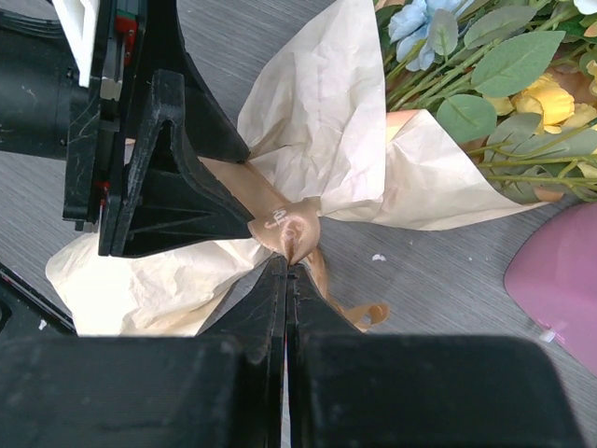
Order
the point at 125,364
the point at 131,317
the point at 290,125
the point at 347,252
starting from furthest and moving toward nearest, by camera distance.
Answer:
the point at 347,252 > the point at 131,317 > the point at 290,125 > the point at 125,364

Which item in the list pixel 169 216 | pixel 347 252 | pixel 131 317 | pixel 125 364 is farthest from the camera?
pixel 347 252

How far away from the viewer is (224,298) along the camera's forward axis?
0.328 meters

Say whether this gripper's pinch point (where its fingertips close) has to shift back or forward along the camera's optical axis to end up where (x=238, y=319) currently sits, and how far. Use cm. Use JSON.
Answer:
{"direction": "back", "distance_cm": 6.0}

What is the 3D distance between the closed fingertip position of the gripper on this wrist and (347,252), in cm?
17.7

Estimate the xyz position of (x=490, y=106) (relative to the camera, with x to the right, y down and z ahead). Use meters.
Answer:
(0.112, -0.068, 0.235)

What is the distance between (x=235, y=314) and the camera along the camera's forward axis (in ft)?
0.308

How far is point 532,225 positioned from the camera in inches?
11.80

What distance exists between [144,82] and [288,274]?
0.382ft

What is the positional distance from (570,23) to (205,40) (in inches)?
10.85

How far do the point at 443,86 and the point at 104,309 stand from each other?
0.278 metres

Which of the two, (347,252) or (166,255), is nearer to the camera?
(166,255)

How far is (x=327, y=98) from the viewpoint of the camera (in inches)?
10.10

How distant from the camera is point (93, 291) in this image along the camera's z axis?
11.18 inches

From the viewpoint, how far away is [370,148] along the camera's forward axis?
246mm

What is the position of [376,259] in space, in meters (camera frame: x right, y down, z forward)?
(0.061, 0.027, 0.317)

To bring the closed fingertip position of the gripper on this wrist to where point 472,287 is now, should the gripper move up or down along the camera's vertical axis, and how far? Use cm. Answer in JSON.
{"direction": "down", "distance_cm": 3.1}

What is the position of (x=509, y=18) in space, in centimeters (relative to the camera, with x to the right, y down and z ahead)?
(12.4, -12.1, 23.6)

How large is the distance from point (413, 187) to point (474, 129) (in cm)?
4.7

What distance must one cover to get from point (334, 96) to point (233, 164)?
79mm

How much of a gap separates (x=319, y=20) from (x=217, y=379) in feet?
0.921

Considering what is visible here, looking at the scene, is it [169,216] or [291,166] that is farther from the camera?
[291,166]

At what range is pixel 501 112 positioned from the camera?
27.3cm

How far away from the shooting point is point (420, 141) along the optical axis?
24.2 centimetres

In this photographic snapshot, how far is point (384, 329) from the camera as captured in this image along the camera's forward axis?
0.312m

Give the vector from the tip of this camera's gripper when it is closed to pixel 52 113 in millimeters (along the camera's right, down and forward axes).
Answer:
(-90, -60, 4)

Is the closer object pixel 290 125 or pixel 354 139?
pixel 354 139
